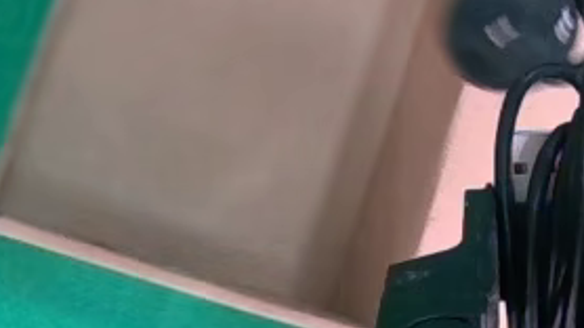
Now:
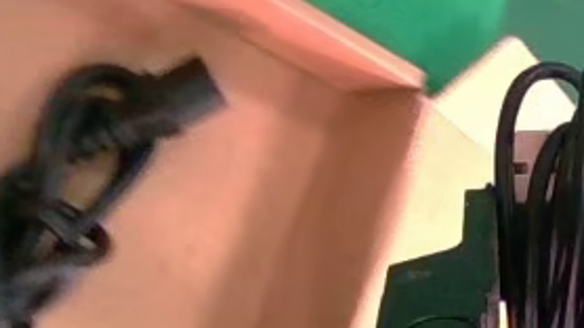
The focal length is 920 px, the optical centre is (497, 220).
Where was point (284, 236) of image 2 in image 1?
[417, 32]
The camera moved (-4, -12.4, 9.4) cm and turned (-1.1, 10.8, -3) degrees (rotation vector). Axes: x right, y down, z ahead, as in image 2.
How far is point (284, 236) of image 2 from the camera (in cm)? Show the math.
Same point in image 1: (417, 32)
Lens distortion: small
Corrected for the turn = (417, 32) rotated by (1.1, -10.8, 3) degrees = (248, -2)
Shift in y = -2 - 236 = -238 px
Pixels from centre = -2 - 220 = -222 px
Depth = (focal length * move down - pixels from centre * move ahead) / shift = (920 * (-12.4) - (-222) * 9.4) / (-238) = (-11408 - (-2086.8)) / (-238) = -9321.2 / (-238) = 39.2 cm
